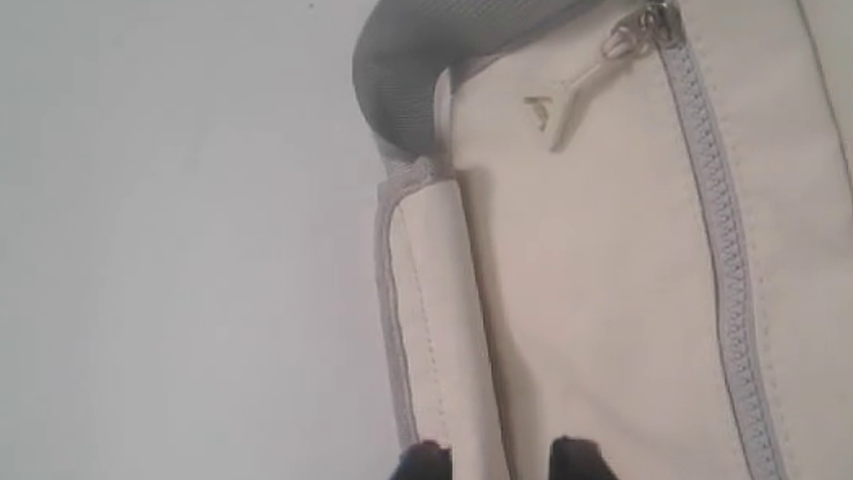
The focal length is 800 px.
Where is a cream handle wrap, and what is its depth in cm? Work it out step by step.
Position in the image: (441, 333)
Edge pixels: (389, 369), (488, 353)
Apparent size = √((488 − 389)² + (369 − 353)²) = 100 px
True size ≈ 3.4 cm
Depth = focal length × true size ÷ apparent size = 800 × 3.4 ÷ 100 = 27.2 cm
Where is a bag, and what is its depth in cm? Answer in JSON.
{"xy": [618, 284], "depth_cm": 23.5}
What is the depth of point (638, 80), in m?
0.226
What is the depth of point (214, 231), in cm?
28.9
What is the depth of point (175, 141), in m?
0.293
